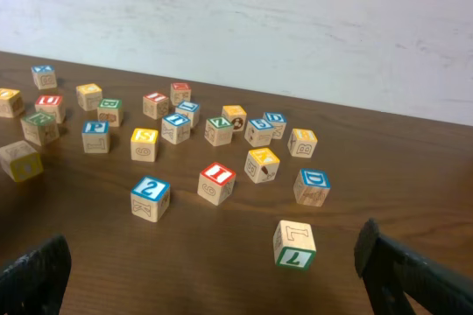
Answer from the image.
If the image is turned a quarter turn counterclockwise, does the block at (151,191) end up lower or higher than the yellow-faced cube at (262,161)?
lower

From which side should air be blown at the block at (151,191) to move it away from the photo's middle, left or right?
right

